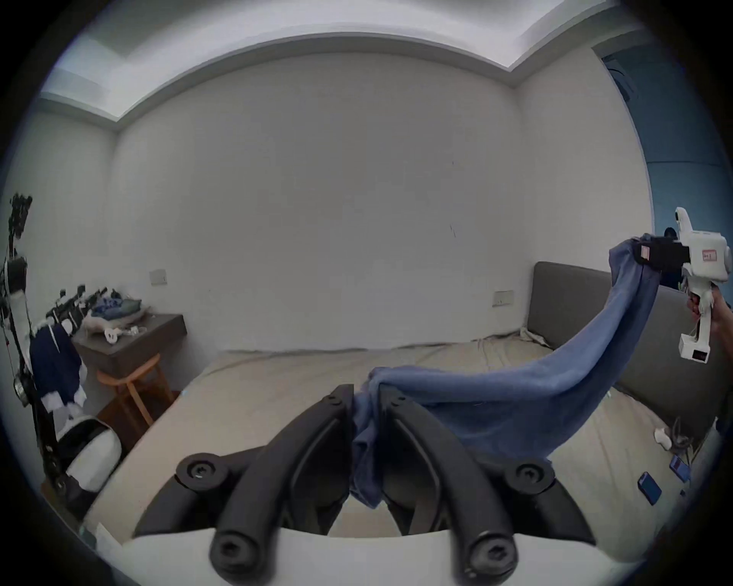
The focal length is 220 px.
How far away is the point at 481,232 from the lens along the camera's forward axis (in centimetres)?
110.1

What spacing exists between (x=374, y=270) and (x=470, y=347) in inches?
27.90

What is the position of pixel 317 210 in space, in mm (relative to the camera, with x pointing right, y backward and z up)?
(-245, -1007, 414)

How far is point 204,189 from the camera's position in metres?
0.91

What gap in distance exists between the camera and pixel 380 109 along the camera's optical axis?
90.2 cm

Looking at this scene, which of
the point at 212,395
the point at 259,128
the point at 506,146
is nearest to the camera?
the point at 212,395

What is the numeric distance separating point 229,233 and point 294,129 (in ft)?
2.15

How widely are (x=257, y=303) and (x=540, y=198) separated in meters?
1.90

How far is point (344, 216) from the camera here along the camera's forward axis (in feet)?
3.37

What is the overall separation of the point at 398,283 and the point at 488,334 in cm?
71.2

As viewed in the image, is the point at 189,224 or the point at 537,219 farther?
the point at 537,219

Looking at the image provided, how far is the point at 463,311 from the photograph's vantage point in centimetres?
119.6

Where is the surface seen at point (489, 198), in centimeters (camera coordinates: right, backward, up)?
(71.2, -105.9, 55.4)

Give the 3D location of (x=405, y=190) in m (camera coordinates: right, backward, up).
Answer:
(0.196, -1.021, 0.528)

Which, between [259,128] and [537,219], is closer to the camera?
[259,128]

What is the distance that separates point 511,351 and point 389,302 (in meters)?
0.76

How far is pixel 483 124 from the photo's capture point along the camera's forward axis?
941 mm

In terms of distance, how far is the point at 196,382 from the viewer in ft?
2.54

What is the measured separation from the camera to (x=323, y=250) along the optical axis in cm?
105.4

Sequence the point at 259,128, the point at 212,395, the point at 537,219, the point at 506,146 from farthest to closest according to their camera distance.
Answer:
the point at 537,219 > the point at 506,146 > the point at 259,128 > the point at 212,395

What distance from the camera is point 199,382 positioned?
77.7cm

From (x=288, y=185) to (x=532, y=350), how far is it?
1.63 m

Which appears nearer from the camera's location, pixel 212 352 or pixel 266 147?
pixel 266 147
